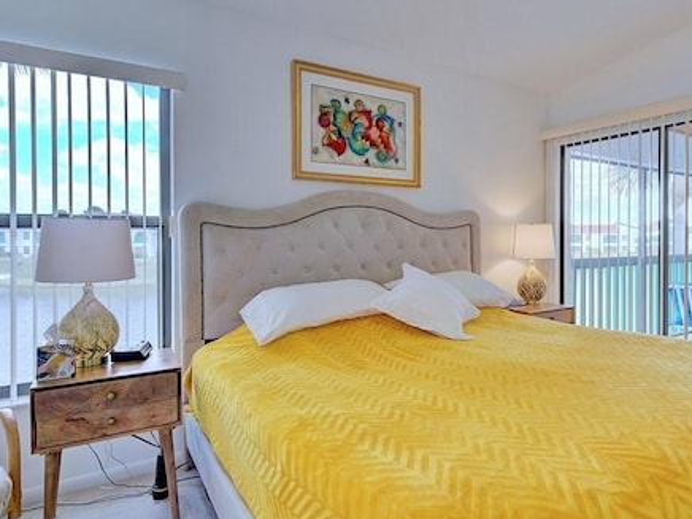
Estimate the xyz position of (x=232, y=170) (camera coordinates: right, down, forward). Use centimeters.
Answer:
(-61, -50, 273)

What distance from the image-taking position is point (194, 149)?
2.62 m

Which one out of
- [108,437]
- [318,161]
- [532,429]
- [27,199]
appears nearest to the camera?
[532,429]

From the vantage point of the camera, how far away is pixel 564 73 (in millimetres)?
3546

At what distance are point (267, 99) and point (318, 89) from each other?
33 cm

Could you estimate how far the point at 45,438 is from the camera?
1.89 meters

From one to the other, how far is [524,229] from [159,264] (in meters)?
2.45

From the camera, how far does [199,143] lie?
2634mm

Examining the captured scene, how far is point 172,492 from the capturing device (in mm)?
2097

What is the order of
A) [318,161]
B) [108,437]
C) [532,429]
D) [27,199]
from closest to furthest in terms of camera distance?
[532,429] → [108,437] → [27,199] → [318,161]

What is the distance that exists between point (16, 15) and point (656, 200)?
12.6ft

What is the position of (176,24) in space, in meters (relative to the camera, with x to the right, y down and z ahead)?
(-0.87, -1.23, 2.57)

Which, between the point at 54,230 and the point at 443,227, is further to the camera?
the point at 443,227

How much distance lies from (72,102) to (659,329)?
3.79 meters

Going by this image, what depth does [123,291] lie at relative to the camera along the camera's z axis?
256 centimetres

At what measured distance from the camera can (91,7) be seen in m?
2.39

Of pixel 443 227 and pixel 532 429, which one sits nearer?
pixel 532 429

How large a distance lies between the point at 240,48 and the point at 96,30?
68 cm

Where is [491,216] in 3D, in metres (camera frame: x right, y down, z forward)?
(1.16, -0.34, 3.66)

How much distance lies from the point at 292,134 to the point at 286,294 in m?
1.05

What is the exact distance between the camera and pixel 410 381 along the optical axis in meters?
1.59

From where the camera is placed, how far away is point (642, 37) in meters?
3.05

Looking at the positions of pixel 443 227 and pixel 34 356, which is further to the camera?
pixel 443 227
